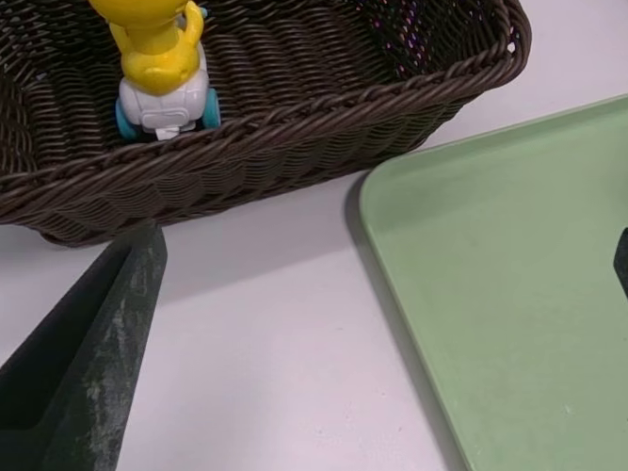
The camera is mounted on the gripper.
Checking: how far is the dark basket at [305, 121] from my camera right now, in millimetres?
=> It's about 267 millimetres away.
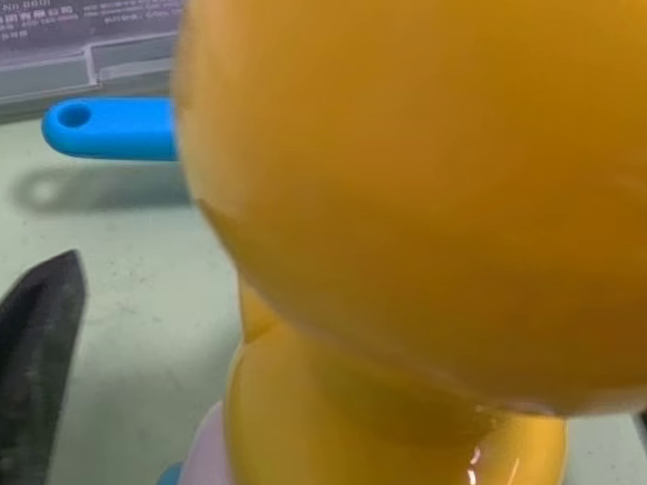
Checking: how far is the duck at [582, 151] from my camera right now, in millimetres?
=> It's about 42 millimetres away.
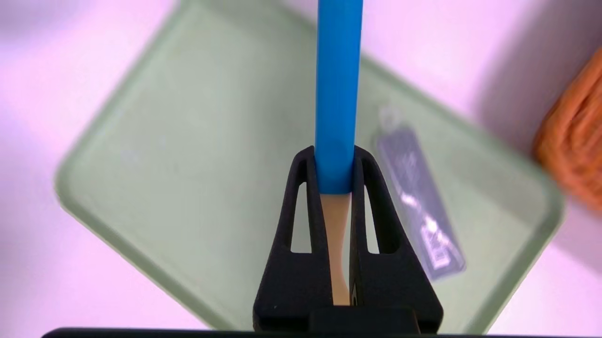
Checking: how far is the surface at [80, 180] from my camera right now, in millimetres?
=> It's about 287 millimetres away.
